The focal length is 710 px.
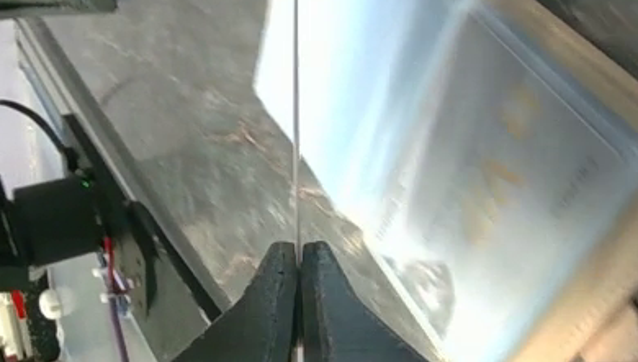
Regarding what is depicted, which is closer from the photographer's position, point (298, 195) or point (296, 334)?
point (296, 334)

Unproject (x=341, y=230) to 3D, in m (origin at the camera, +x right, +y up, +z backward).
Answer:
(0.008, -0.018, -0.262)

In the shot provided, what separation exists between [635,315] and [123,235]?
408 mm

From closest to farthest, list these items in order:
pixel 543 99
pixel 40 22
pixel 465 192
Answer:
pixel 543 99 < pixel 465 192 < pixel 40 22

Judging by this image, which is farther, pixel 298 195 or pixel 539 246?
pixel 298 195

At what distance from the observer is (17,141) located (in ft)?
2.707

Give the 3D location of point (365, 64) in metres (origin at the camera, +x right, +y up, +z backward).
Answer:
(0.014, 0.035, -0.212)

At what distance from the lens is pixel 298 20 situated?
0.244 metres

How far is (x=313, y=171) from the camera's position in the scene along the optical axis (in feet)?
0.846

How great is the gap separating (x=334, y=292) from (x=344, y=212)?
13.9 centimetres

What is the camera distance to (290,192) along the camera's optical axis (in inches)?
11.32

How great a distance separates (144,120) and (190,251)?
87 millimetres

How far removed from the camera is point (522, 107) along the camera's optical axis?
171 mm

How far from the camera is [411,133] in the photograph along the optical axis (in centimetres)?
20.3

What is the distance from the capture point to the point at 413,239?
20.9 centimetres

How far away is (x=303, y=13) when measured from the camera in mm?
240

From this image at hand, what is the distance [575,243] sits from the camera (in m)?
0.166

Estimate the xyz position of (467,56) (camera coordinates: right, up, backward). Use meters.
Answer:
(0.038, 0.032, -0.181)

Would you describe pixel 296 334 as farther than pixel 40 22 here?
No

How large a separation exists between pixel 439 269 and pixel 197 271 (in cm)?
24.0

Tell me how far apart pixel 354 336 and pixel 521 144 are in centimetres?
9.7

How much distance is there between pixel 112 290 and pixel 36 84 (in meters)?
0.258

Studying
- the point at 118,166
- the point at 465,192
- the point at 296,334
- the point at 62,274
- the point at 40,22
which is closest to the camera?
the point at 296,334
